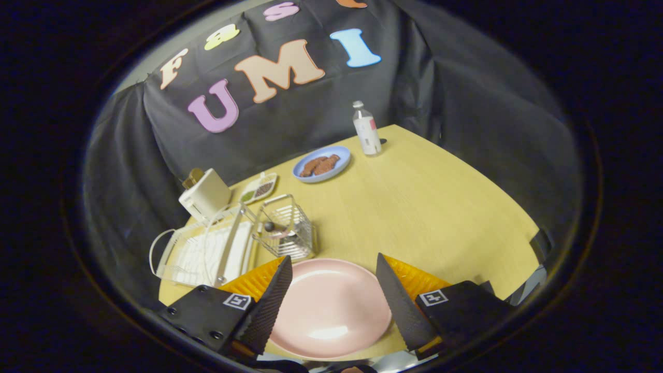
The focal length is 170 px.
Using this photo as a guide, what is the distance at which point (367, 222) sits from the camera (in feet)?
1.137

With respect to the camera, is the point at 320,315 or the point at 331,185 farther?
the point at 331,185

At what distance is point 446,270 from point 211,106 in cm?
115.1

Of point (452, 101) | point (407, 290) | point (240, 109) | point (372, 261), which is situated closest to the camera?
point (407, 290)

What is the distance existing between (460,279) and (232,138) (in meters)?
1.076

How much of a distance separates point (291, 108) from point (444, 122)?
78.3 cm

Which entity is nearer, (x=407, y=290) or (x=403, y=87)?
(x=407, y=290)

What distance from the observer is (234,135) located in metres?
0.751

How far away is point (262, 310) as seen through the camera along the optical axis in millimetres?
64

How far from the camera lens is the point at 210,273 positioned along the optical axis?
1.060 feet

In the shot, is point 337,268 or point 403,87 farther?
point 403,87

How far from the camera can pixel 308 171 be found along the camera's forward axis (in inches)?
22.08

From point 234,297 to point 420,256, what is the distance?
0.926 feet

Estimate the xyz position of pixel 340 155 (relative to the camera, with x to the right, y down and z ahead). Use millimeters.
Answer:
(24, -154, 582)

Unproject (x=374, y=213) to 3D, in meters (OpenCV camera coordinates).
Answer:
(0.087, 0.050, 0.358)

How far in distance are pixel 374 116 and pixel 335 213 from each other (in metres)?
0.621

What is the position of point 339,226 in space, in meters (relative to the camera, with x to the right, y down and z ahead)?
(0.012, 0.082, 0.365)

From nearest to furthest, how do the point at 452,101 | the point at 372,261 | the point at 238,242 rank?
the point at 372,261 < the point at 238,242 < the point at 452,101

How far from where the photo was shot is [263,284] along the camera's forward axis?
0.089 metres

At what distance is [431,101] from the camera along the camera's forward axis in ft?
2.064

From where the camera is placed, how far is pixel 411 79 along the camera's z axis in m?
0.576

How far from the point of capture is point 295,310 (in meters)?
0.222

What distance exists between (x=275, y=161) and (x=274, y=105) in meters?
0.356
